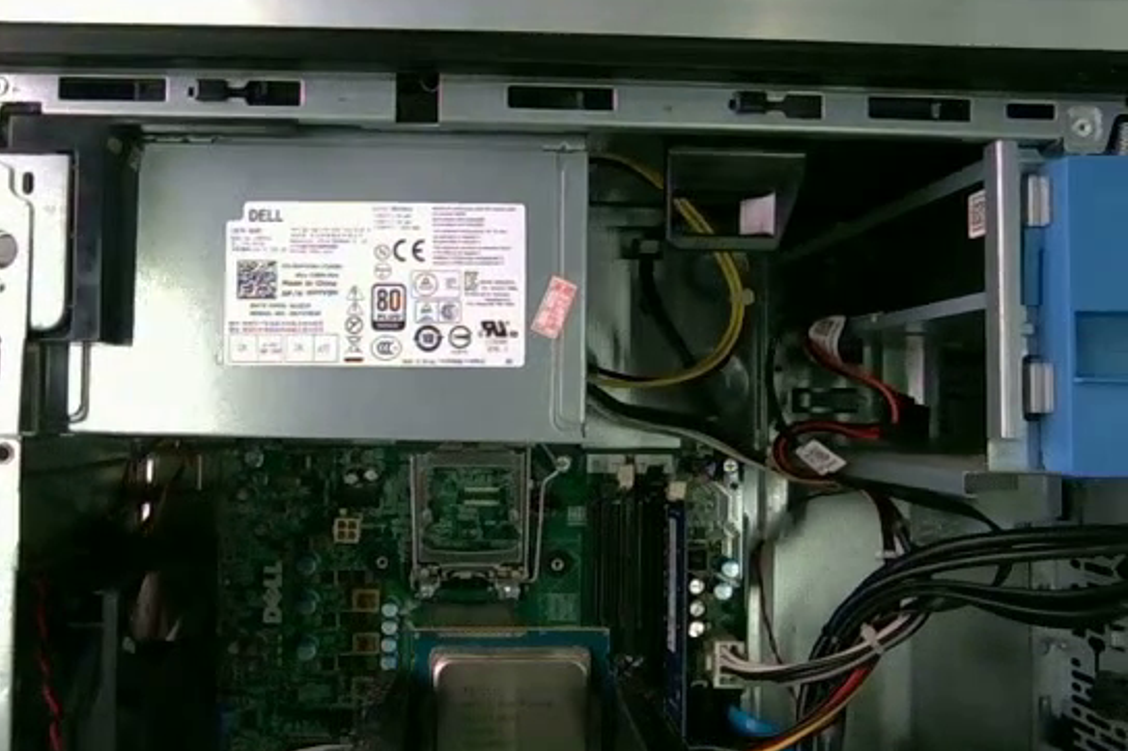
To slide the power supply to the nearest side edge of the photo, which way should it move, right or left?
left
If your eyes travel down the frame, which of the power supply or the cpu is the final one they meet?
the cpu
Would rotating the camera to the right push the power supply further from the centre of view?
yes
